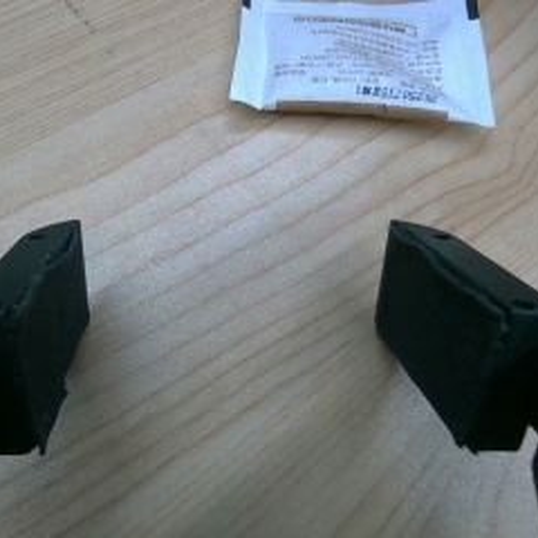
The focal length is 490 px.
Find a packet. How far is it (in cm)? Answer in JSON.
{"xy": [382, 59], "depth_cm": 13.0}
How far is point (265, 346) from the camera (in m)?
0.102
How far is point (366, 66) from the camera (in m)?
0.127
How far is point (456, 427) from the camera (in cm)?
6.8
